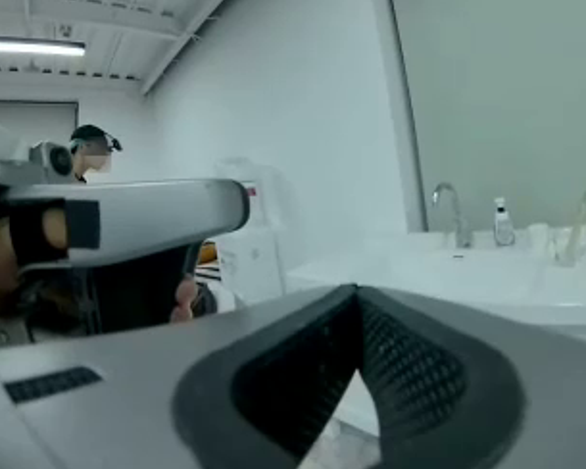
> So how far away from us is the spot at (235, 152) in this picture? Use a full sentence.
The camera sees the spot at (235, 152) at a depth of 206.8 cm.
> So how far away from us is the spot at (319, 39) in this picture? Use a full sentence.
The camera sees the spot at (319, 39) at a depth of 123.9 cm.
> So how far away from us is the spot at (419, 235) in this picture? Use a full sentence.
The camera sees the spot at (419, 235) at a depth of 107.6 cm.
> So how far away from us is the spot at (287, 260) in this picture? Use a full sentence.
The camera sees the spot at (287, 260) at a depth of 183.4 cm.
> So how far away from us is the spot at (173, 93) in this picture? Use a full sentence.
The camera sees the spot at (173, 93) at a depth of 295.4 cm.
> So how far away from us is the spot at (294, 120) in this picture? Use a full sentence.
The camera sees the spot at (294, 120) at a depth of 150.8 cm.
